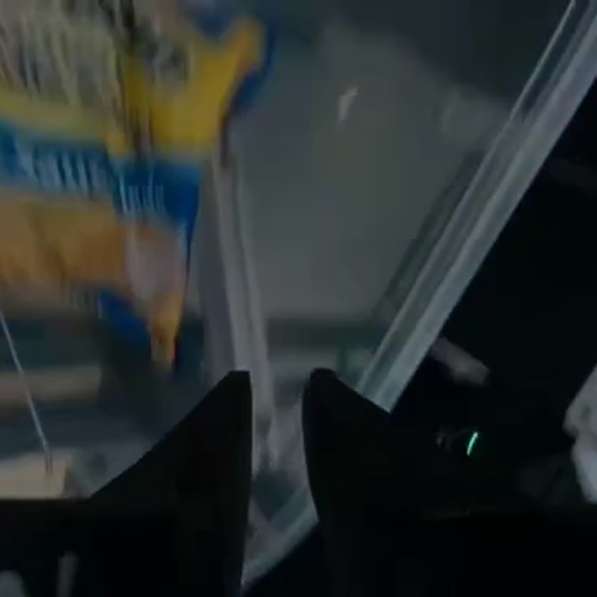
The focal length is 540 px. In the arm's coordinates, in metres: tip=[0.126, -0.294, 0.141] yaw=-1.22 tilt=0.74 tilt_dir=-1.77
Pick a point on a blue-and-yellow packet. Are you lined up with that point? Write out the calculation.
Blue-and-yellow packet: pixel (29, 110)
Going straight down, the gripper lands at: (23, 156)
Error right in the image ≈ 0.006 m
Error up in the image ≈ 0.016 m
Image right, in the arm's axes = (cos(yaw), sin(yaw)) = (cos(-1.22), sin(-1.22)) = (0.344, -0.939)
Image up, in the arm's axes = (-sin(yaw), cos(yaw)) = (0.939, 0.344)
Move = error right × image right + error up × image up = 0.006 × (0.344, -0.939) + 0.016 × (0.939, 0.344) = (0.017, 0.000) m
Goal = tip + move = (0.126, -0.294) + (0.017, 0.000) = (0.143, -0.294) m
Length of the move = √(0.017² + 0.000²) = 0.017 m
Lined up (within 0.02 m)? 0.017 < 0.02, so yes
